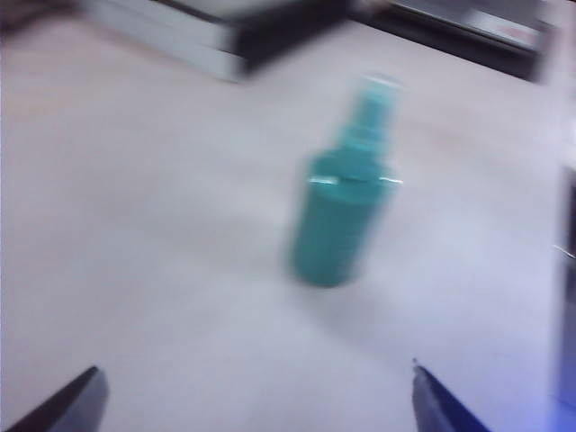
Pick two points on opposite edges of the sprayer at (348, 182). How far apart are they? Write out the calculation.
Real span ≈ 4.2 cm
Edges: (311, 163), (384, 200)
Span in the image = √((384 − 311)² + (200 − 163)²) = 82 px
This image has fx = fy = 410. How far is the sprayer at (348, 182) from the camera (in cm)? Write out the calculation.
Depth = focal length × real span ÷ span in the image = 410 × 4.2 ÷ 82 = 21.0 cm
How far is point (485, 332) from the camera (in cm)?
24.0
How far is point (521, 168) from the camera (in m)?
0.38
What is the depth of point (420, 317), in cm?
24.0
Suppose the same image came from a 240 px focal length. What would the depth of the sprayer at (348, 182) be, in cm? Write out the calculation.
Depth = focal length × real span ÷ span in the image = 240 × 4.2 ÷ 82 = 12.3 cm
